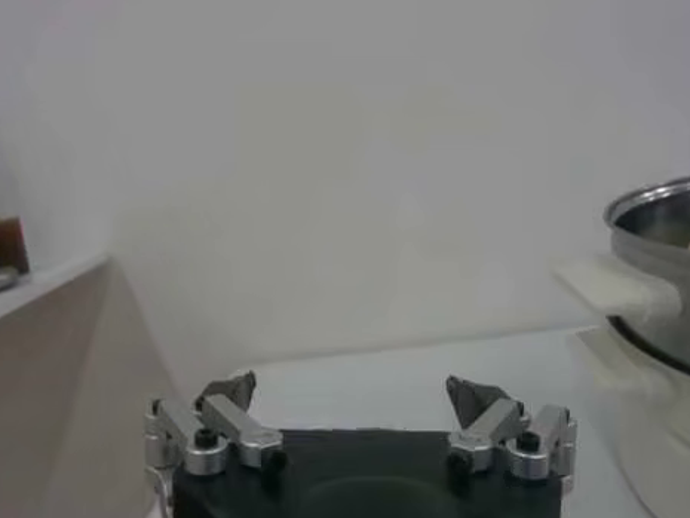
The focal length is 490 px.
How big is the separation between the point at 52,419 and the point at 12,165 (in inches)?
15.84

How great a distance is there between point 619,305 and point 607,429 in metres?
0.22

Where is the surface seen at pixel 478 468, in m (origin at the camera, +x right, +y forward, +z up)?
(0.041, 0.148, -0.064)

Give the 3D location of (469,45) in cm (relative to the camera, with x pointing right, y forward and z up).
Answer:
(14.5, 57.2, 24.8)

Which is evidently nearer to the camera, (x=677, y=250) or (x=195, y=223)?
(x=677, y=250)

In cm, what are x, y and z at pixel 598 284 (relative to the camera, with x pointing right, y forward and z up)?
(16.0, 30.8, -1.6)

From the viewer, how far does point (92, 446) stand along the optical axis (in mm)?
775

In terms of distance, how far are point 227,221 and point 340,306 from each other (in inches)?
7.48

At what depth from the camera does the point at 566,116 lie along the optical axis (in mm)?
582

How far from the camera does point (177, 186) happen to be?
0.65 meters

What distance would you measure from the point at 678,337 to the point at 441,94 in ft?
1.31

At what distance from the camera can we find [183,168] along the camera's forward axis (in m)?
0.64

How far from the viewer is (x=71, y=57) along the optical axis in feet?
2.04

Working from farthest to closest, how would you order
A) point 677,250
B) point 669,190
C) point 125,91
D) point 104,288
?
1. point 104,288
2. point 125,91
3. point 669,190
4. point 677,250

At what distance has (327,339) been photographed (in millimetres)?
677

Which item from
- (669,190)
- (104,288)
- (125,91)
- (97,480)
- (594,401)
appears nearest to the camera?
(669,190)

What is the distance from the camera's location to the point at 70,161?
0.66 meters

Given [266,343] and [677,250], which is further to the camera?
[266,343]

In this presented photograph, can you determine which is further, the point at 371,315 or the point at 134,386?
the point at 134,386

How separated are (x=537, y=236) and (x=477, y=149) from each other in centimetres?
13.5

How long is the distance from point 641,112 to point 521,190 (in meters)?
0.16

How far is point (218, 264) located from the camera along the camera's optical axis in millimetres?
670

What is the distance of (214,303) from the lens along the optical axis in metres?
0.69
